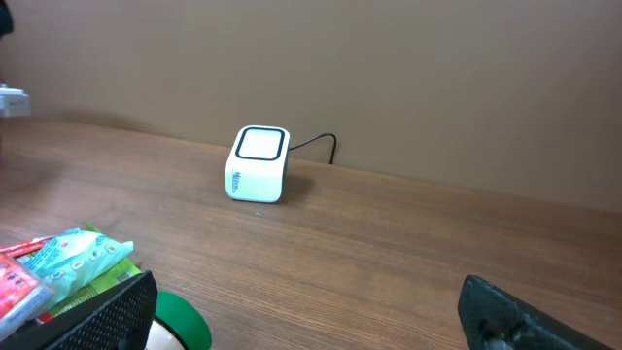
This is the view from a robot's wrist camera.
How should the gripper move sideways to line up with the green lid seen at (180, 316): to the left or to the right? left
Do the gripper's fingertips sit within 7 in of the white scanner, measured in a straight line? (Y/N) N
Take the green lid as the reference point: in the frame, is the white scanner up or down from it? up
